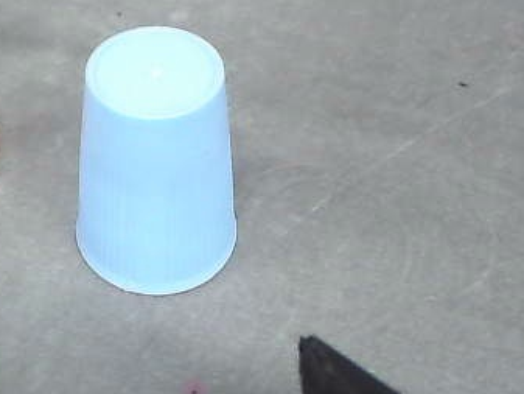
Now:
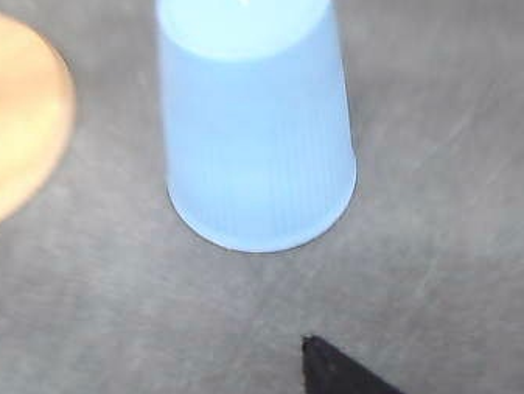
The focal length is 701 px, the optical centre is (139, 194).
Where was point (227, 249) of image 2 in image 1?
[124, 291]
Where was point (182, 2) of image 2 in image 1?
[107, 72]
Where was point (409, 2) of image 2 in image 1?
[286, 102]
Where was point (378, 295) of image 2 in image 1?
[248, 335]
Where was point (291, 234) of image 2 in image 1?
[180, 280]
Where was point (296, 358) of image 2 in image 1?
[177, 385]
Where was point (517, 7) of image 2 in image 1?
[369, 114]
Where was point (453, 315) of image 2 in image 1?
hidden
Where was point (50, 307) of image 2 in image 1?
out of view
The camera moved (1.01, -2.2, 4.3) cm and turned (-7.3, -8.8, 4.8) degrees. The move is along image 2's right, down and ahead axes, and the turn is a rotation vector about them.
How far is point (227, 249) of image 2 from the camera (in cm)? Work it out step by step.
Same point in image 1: (124, 291)
Lens distortion: small
Without the rotation = (124, 291) rotated by (7.3, 8.8, -4.8) degrees = (236, 198)
Shift in y = 198 - 249 = -51 px
Pixels from centre = 198 - 194 = 4 px
Depth = (focal length * move down - pixels from centre * move ahead) / shift = (701 * (-2.2) - 4 * 4.3) / (-51) = (-1542.2 - 17.2) / (-51) = -1559.4 / (-51) = 30.6 cm
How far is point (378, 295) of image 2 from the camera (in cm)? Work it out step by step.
Same point in image 1: (248, 335)
Lens distortion: small
Without the rotation = (248, 335) rotated by (7.3, 8.8, -4.8) degrees = (367, 233)
Shift in y = 233 - 295 = -62 px
Pixels from centre = 233 - 194 = 39 px
Depth = (focal length * move down - pixels from centre * move ahead) / shift = (701 * (-2.2) - 39 * 4.3) / (-62) = (-1542.2 - 167.7) / (-62) = -1709.9 / (-62) = 27.6 cm
